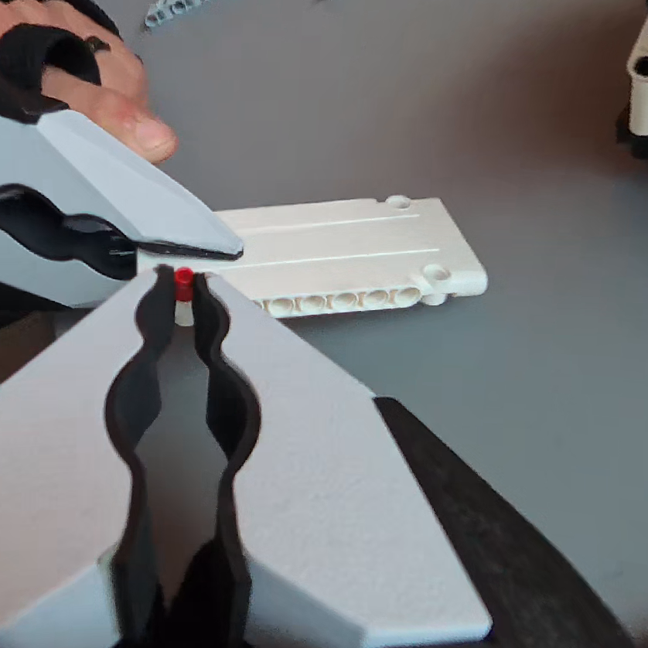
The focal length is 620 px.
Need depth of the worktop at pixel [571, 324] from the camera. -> The camera is 0.171 meters from the worktop at pixel [571, 324].
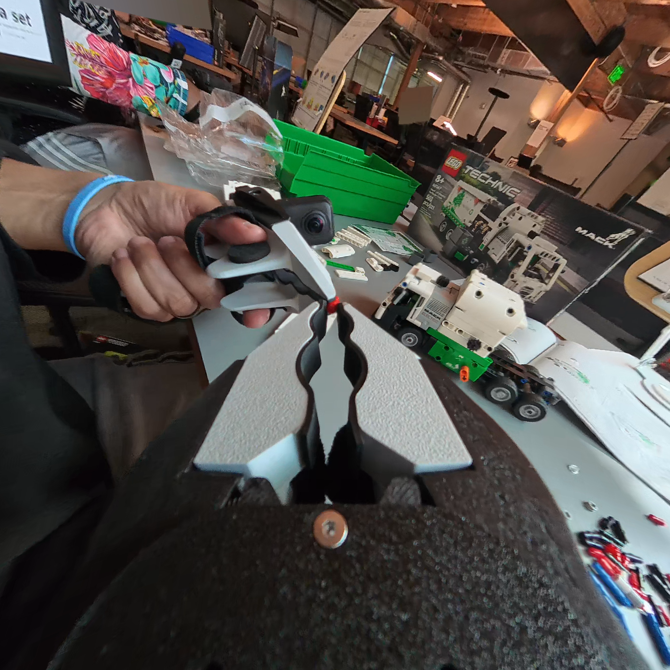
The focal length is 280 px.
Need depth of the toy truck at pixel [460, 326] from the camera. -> The camera is 0.281 meters from the toy truck at pixel [460, 326].
